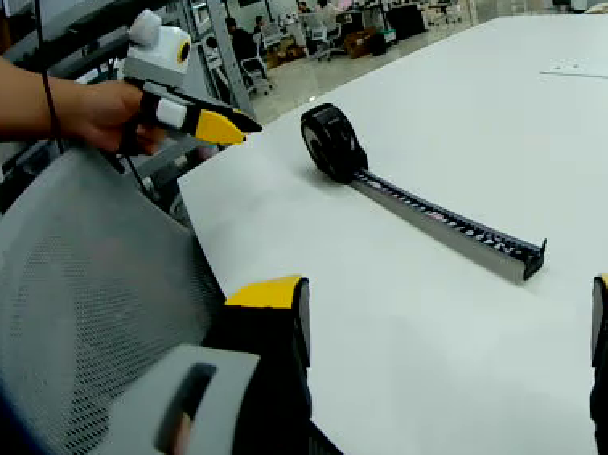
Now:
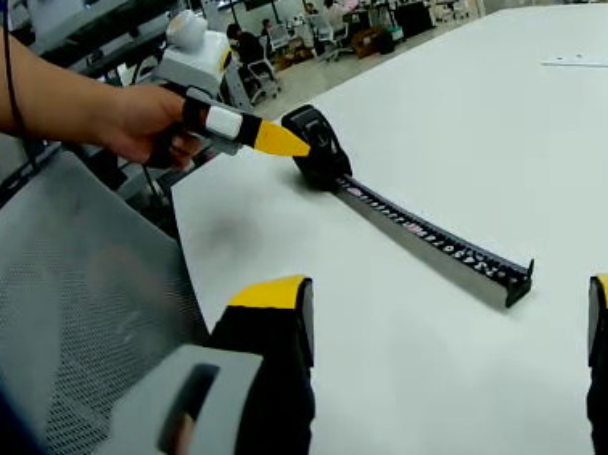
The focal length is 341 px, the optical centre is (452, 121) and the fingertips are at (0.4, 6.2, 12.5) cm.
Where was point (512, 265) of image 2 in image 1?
[527, 245]
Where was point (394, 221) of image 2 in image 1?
[416, 210]
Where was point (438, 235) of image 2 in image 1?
[458, 221]
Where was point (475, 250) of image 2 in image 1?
[493, 233]
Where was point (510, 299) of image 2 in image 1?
[527, 273]
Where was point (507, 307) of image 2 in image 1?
[524, 280]
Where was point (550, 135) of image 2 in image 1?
[552, 137]
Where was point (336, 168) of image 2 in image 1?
[355, 162]
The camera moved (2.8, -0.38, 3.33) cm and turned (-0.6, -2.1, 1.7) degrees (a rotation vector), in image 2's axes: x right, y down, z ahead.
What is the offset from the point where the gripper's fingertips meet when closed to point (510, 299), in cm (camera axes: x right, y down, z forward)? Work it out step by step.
Same point in image 1: (527, 273)
Lens distortion: too large to triangulate
Depth ≈ 17.6 cm
Right of the camera ≈ 3.4 cm
Down from the camera ≈ 10.3 cm
From the fingertips = (right, down, depth) - fingertips = (3.4, 10.3, 17.6) - (0.4, 6.2, 12.5) = (3.0, 4.1, 5.1) cm
Would closing now pinch that exact spot? no
